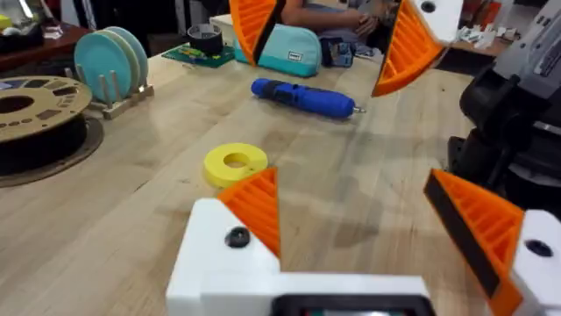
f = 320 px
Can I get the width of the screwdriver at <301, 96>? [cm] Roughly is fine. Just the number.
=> 5
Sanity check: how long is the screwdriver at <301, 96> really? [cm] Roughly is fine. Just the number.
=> 23
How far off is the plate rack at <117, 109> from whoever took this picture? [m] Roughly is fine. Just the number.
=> 0.56
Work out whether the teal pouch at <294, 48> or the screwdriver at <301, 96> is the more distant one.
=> teal pouch
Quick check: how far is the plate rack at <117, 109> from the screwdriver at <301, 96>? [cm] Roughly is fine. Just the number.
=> 33
